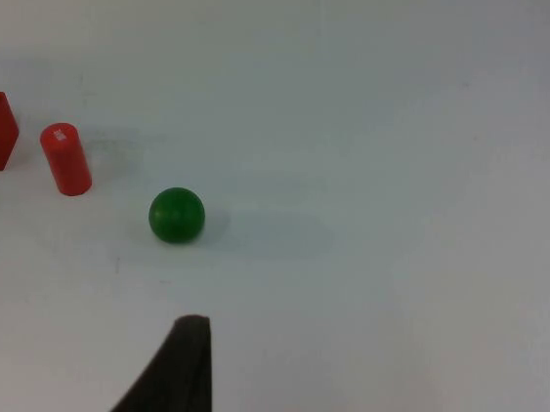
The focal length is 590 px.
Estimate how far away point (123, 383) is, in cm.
39.9
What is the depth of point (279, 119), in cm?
56.5
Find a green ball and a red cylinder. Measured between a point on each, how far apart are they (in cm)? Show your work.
Green ball: at (177, 211), depth ≈ 45.0 cm
Red cylinder: at (60, 141), depth ≈ 46.2 cm
Offset in the image plane ≈ 10.6 cm
Depth offset = 46.2 - 45.0 = 1.2 cm
Distance = sqrt(offset in the image plane^2 + depth offset^2) = sqrt(10.6^2 + 1.2^2) = 10.7 cm
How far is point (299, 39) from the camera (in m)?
0.647
